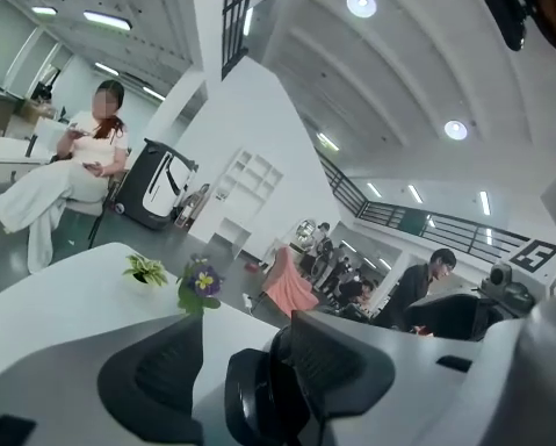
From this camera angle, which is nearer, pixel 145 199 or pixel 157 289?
pixel 157 289

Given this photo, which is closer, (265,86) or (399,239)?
(265,86)

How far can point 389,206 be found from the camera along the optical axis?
18.586 ft

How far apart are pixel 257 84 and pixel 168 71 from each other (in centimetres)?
213.8

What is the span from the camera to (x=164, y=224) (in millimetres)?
2088

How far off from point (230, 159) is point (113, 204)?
2202 mm

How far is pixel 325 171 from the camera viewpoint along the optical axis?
18.790 ft

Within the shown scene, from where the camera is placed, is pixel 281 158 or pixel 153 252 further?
pixel 281 158

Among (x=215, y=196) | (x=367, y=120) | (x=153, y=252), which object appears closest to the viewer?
(x=153, y=252)

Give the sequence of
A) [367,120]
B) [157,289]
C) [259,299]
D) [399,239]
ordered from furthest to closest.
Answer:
[367,120], [399,239], [259,299], [157,289]

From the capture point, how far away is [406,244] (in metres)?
4.238

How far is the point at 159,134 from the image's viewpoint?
6.634 ft

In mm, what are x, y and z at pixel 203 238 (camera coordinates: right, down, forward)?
(-1280, 275, 2851)

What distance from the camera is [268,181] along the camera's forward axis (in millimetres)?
3485

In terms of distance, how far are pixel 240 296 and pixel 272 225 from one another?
1951 millimetres

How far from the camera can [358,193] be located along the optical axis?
20.663 feet

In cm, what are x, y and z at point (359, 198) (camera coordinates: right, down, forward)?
(301.1, -91.2, 635.0)

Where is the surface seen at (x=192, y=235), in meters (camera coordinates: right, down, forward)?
(-1.458, 0.210, 2.758)

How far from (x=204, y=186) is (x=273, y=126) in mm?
1848

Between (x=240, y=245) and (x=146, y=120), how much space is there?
5047 mm

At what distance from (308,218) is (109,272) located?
3.947m

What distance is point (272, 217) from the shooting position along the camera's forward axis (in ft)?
12.281

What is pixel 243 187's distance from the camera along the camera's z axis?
333.4cm
